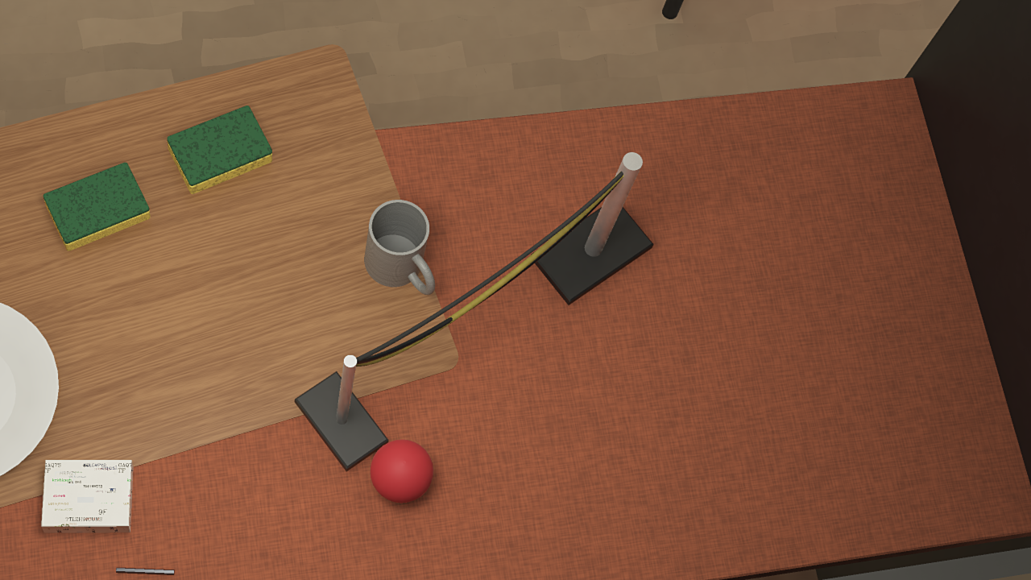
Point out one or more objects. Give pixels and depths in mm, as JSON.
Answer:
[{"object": "ball", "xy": [401, 470], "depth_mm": 1806}, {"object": "sponge", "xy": [97, 206], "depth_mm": 1909}]

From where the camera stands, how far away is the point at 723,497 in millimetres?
1913

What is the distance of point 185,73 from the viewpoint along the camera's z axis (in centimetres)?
286.3

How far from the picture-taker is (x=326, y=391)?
1878mm

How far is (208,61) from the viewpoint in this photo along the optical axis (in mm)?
2877

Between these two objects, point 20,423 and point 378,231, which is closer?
point 20,423

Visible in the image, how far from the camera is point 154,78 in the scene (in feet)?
9.358

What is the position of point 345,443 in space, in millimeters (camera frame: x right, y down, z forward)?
(-181, 164, 1860)

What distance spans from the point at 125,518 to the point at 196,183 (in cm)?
38.6

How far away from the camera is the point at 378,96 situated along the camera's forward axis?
9.503 ft

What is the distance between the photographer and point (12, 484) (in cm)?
181.0

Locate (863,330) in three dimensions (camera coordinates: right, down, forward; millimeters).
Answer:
(401, 47, 2011)

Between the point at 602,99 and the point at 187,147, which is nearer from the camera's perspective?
the point at 187,147

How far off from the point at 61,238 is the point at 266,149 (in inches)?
9.63

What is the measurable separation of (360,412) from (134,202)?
34.2 centimetres

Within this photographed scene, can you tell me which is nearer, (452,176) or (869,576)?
(869,576)

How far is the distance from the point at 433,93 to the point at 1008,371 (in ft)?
4.044

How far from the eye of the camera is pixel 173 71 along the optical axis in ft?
9.390
